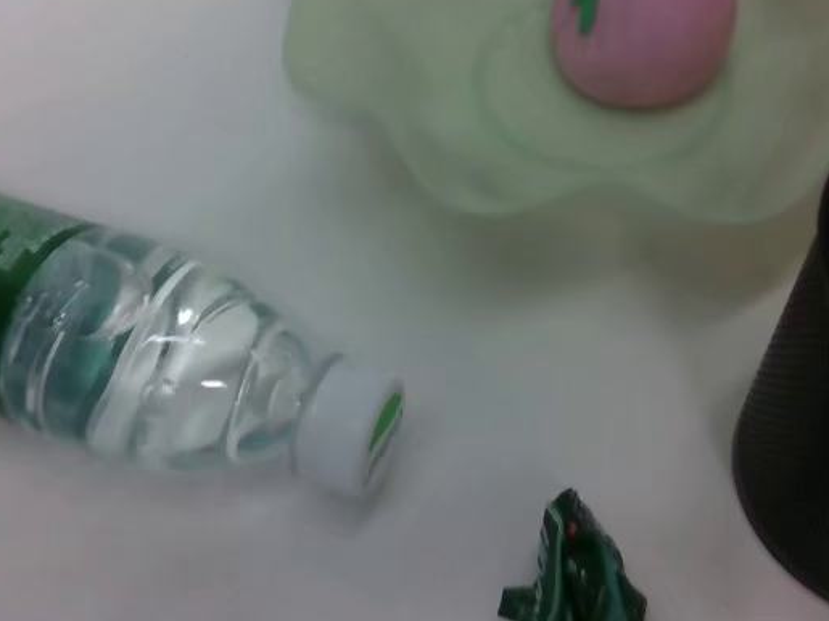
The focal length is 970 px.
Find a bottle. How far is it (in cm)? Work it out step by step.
Pixel: (84, 330)
Endpoints: (91, 450), (157, 243)
Apparent size = sqrt((157 - 91)^2 + (450 - 243)^2) = 217 px
Real size: about 5.7 cm
Depth = focal length * real size / apparent size = 970 * 5.7 / 217 = 25.5 cm
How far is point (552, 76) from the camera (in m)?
0.359
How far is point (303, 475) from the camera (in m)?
0.249
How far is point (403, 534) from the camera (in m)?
0.266
